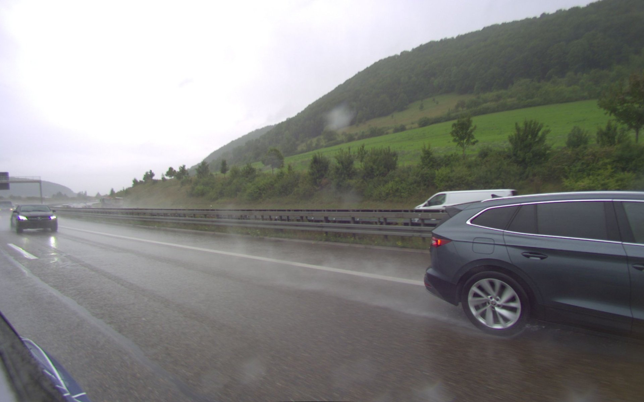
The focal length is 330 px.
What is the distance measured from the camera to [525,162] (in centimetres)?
3156

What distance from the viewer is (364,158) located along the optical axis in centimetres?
4958

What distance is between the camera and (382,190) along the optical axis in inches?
1506

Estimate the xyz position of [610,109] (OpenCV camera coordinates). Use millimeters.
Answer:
(25483, -7629, 29072)

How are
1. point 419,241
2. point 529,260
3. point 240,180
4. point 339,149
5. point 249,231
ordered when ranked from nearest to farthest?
point 529,260 < point 419,241 < point 249,231 < point 339,149 < point 240,180

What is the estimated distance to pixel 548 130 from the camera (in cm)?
3023

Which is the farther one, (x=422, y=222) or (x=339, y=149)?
(x=339, y=149)

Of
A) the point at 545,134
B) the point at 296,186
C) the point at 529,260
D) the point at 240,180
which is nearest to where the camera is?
the point at 529,260

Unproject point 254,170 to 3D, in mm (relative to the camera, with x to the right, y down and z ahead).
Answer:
(-12453, -5586, 66141)

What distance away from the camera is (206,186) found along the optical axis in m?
74.4

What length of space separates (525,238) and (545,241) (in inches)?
10.6

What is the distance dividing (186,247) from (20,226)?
17.2 meters

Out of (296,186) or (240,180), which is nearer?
(296,186)

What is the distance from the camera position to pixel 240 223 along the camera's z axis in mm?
16472

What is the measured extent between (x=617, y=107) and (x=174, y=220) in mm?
36582

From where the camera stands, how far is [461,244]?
157 inches

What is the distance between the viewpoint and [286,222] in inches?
593

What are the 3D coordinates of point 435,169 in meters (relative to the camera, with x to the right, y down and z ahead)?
(13.13, -3.28, 37.22)

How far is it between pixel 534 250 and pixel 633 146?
31389 mm

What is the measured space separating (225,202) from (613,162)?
52.2 meters

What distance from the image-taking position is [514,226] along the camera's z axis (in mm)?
3713

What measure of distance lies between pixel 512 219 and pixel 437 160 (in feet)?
119

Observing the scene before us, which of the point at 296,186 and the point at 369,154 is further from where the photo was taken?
the point at 296,186
